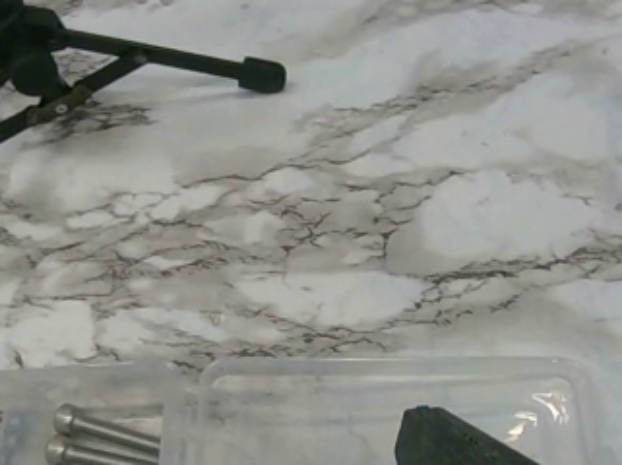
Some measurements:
the stand at pixel column 22, row 35 horizontal offset from tool tip ... left 7.7 centimetres
forward fingertip travel left to the stand at pixel column 22, row 35 ... 23.5 centimetres
